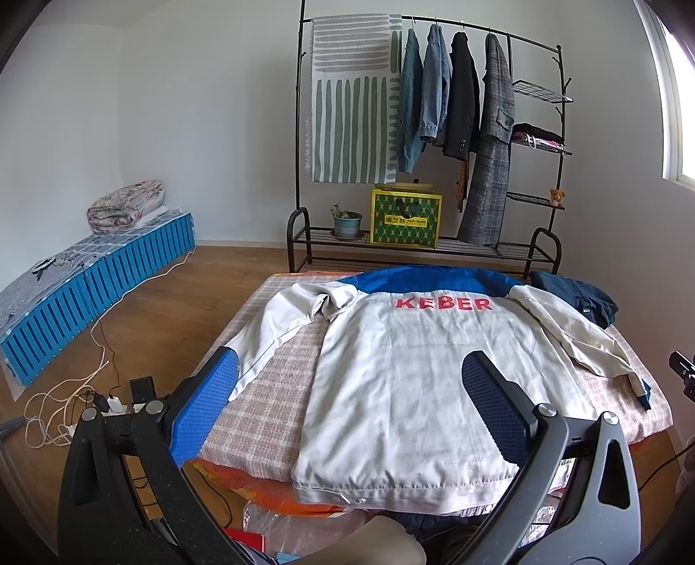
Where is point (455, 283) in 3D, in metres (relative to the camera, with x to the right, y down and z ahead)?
(0.332, 0.005, 0.782)

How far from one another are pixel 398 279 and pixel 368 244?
0.59 meters

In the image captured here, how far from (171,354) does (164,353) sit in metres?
0.04

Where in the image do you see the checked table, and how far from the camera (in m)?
(269, 400), 0.459 m

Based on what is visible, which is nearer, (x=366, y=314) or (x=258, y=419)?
(x=258, y=419)

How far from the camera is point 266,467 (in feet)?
1.09

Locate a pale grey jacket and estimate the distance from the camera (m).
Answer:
[413, 374], 0.464 m

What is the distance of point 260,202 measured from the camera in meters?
1.76

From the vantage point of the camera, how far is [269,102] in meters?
1.42

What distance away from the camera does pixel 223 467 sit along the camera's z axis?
0.37m

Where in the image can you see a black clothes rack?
(297, 136)

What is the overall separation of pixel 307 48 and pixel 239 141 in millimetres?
795

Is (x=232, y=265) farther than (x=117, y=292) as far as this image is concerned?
Yes

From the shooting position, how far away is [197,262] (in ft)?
6.37

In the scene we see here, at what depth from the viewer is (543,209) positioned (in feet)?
4.28

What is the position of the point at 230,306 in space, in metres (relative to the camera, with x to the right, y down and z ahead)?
(-0.649, 0.137, 1.399)

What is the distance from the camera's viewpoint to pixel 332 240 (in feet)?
4.90

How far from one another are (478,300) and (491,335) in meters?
0.16

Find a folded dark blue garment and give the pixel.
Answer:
[574,298]

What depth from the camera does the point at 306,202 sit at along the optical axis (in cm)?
169.9

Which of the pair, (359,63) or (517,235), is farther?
(517,235)

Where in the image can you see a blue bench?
(94, 278)
